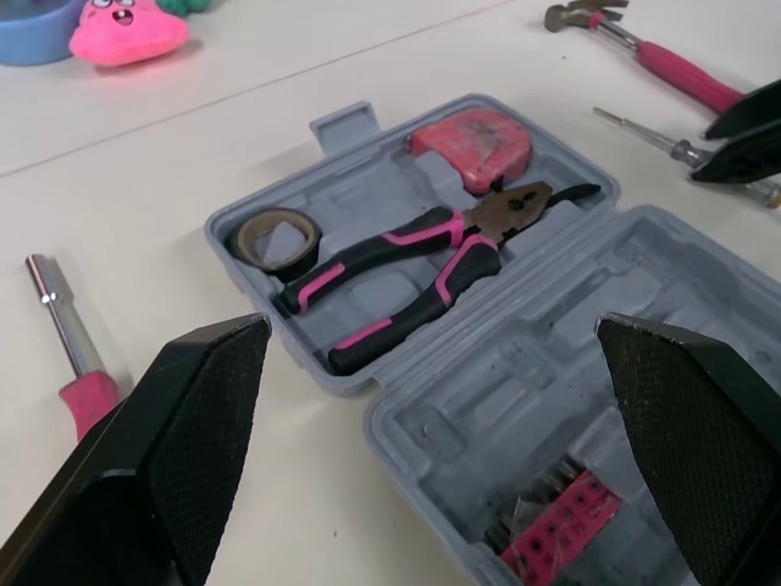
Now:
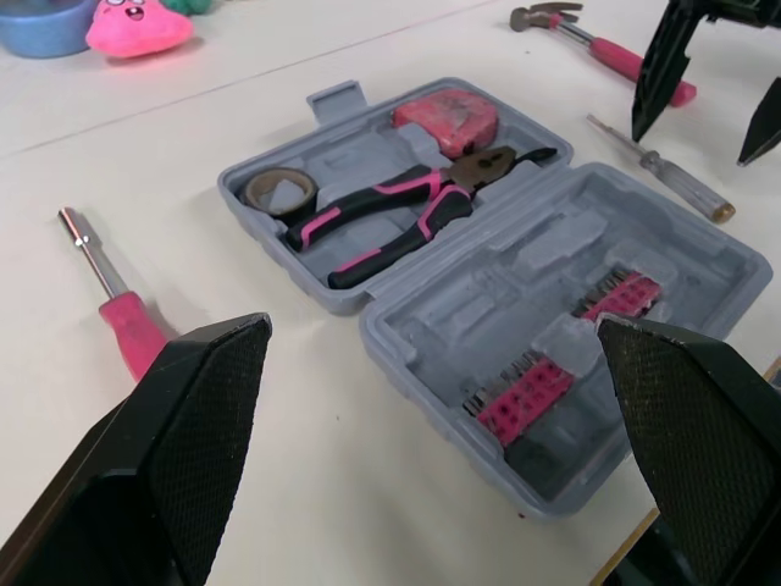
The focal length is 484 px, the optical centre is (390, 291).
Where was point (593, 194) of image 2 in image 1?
[643, 241]
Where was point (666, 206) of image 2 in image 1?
[733, 264]
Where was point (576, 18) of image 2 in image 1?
[620, 17]
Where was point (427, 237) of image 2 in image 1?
[447, 303]
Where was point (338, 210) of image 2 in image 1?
[342, 266]
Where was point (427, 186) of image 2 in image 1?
[448, 234]
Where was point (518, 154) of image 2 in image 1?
[554, 191]
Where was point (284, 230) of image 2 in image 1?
[280, 290]
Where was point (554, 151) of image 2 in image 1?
[598, 189]
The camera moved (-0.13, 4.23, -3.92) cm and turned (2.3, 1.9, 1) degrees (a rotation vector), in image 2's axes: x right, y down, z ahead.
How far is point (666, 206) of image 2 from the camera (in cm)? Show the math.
In image 1: (733, 264)
Lens distortion: small
Corrected for the turn = (733, 264) rotated by (-2.3, -1.9, -1) degrees = (709, 278)
Parallax in y = 278 - 206 = 72 px
Pixels from centre = 278 - 291 = -13 px
Depth = (focal length * move down - pixels from centre * move ahead) / parallax = (484 * 4.23 - (-13) * (-3.92)) / 72 = (2047.32 - 50.96) / 72 = 1996.36 / 72 = 27.7 cm
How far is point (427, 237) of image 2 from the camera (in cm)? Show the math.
In image 1: (447, 303)
Lens distortion: small
Corrected for the turn = (447, 303) rotated by (-2.3, -1.9, -1) degrees = (431, 322)
Parallax in y = 322 - 237 = 85 px
Pixels from centre = 322 - 291 = 31 px
Depth = (focal length * move down - pixels from centre * move ahead) / parallax = (484 * 4.23 - 31 * (-3.92)) / 85 = (2047.32 - (-121.52)) / 85 = 2168.84 / 85 = 25.5 cm
